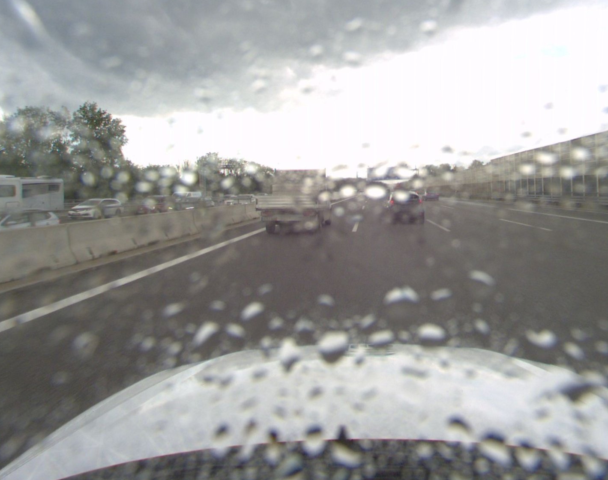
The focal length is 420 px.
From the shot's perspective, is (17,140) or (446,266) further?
(17,140)

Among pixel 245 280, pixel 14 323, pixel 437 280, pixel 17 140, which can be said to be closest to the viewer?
pixel 14 323

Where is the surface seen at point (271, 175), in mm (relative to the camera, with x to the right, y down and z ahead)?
(-1062, -2272, 14811)

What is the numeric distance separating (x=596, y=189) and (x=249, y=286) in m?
32.0

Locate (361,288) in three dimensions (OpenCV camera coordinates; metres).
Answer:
(0.92, 0.72, 6.42)

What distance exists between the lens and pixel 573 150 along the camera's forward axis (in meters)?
31.5

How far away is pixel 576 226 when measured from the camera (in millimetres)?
15662

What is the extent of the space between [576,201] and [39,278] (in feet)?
109

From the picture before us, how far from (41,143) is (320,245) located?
76.2m

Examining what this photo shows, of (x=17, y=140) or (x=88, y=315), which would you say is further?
(x=17, y=140)

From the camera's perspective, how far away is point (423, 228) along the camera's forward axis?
1623 cm

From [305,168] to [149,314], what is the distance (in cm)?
991

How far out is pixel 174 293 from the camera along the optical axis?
6.72m

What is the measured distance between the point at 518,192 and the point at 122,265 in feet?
153

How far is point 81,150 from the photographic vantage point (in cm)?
7855

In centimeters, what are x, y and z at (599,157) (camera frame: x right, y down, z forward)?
(2188, -588, 2778)

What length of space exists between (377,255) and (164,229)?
6.62 meters

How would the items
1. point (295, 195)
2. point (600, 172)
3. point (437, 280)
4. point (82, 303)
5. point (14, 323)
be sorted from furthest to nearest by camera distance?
1. point (600, 172)
2. point (295, 195)
3. point (437, 280)
4. point (82, 303)
5. point (14, 323)

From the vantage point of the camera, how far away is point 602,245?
1033 cm

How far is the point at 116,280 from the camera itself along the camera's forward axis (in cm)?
777

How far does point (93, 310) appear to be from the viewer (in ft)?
19.5

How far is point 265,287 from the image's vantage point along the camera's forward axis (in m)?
6.86

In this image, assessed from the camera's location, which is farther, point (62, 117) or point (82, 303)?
point (62, 117)
